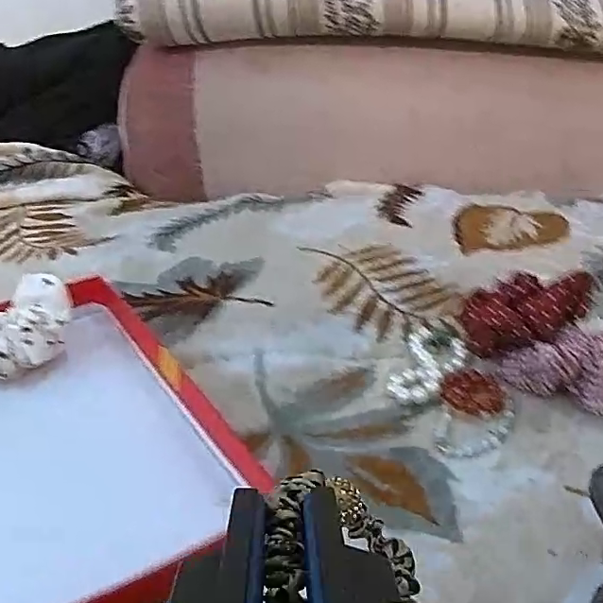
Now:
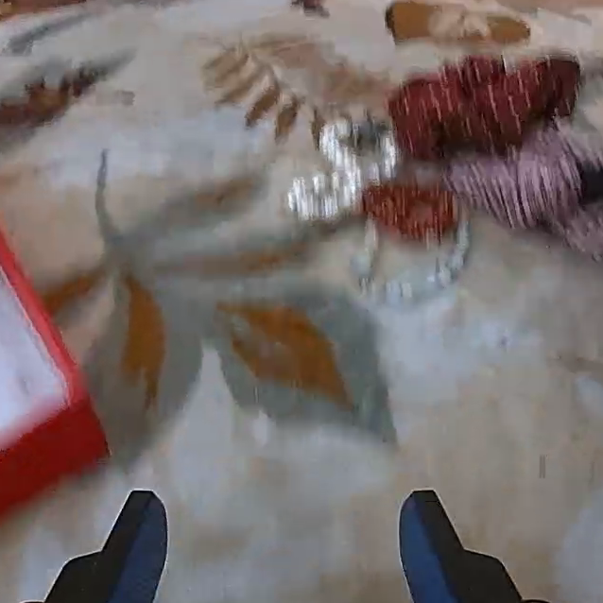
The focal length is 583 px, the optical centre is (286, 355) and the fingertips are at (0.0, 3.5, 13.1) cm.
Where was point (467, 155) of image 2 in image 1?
[513, 351]
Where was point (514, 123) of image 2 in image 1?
[547, 326]
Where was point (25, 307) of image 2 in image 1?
[221, 447]
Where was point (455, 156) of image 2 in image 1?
[504, 353]
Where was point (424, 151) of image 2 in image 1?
[483, 350]
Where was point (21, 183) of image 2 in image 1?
[199, 366]
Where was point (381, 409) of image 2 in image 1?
[452, 522]
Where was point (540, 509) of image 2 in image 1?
[548, 580]
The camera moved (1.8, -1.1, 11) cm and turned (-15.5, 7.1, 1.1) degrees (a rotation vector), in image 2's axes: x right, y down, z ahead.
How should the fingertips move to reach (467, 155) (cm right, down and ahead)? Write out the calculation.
In image 1: (513, 351)
Lens distortion: too large to triangulate
Depth ≈ 22.5 cm
Right of the camera ≈ 7.6 cm
Down from the camera ≈ -8.4 cm
Offset = (right, down, depth) − fingertips = (7.6, -8.4, 22.5) − (0.0, 3.5, 13.1) = (7.6, -11.9, 9.4) cm
Would the fingertips close on that exact spot? no
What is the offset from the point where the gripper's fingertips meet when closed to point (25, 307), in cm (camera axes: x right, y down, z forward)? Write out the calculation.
In image 1: (221, 447)
Lens distortion: too large to triangulate
Depth ≈ 16.9 cm
Right of the camera ≈ -8.1 cm
Down from the camera ≈ -1.5 cm
Offset = (right, down, depth) − fingertips = (-8.1, -1.5, 16.9) − (0.0, 3.5, 13.1) = (-8.1, -5.0, 3.8) cm
Would the fingertips close on that exact spot? no
